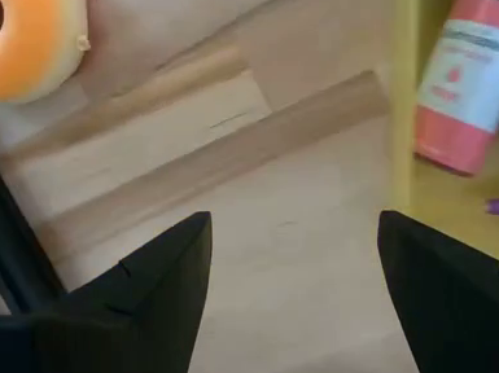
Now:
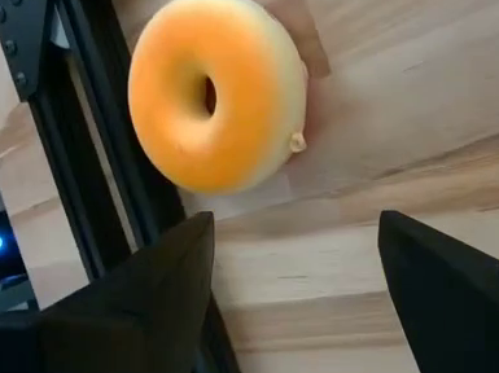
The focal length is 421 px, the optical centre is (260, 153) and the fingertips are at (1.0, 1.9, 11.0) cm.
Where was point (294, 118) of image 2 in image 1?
[78, 25]
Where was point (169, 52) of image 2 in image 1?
out of view
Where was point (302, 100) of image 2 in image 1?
[83, 10]
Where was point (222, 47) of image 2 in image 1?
out of view
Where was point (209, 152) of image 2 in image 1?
[0, 58]
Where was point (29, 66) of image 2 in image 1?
out of view
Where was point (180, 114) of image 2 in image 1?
out of view
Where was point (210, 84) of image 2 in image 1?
out of view
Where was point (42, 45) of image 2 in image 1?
out of view
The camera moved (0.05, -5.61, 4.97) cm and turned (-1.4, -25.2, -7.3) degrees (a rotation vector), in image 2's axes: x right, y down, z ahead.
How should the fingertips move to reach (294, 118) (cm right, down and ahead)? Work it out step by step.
Match in image 1: (78, 25)
Lens distortion: small
Without the rotation = (78, 25) rotated by (1.4, 25.2, 7.3) degrees = (289, 14)
Parallax in y = 14 − 118 = -104 px
Pixels from centre = 14 − 153 = -139 px
Depth = (focal length × move down − pixels from centre × move ahead) / parallax = (421 × (-5.61) − (-139) × 4.97) / (-104) = (-2361.81 − (-690.83)) / (-104) = -1670.98 / (-104) = 16.1 cm
Right of the camera = (x − centre x) × depth / focal length = (294 − 260) × 16.1 / 421 = 1.3 cm
Down from the camera = (y − centre y) × depth / focal length = (118 − 153) × 16.1 / 421 = -1.3 cm
From the fingertips = (right, down, depth) − fingertips = (1.3, -1.3, 16.1) − (1.0, 1.9, 11.0) = (0.3, -3.2, 5.1) cm
Is that point where the fingertips would close? no
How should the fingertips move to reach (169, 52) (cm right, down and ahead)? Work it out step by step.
Match in image 1: out of view, so can't triangulate
Estimated depth ≈ 16.9 cm
Right of the camera = (x − centre x) × depth / focal length = (169 − 260) × 16.9 / 421 = -3.7 cm
Down from the camera = (y − centre y) × depth / focal length = (52 − 153) × 16.9 / 421 = -4.1 cm
From the fingertips = (right, down, depth) − fingertips = (-3.7, -4.1, 16.9) − (1.0, 1.9, 11.0) = (-4.7, -6.0, 5.9) cm
Is that point where the fingertips would close? no
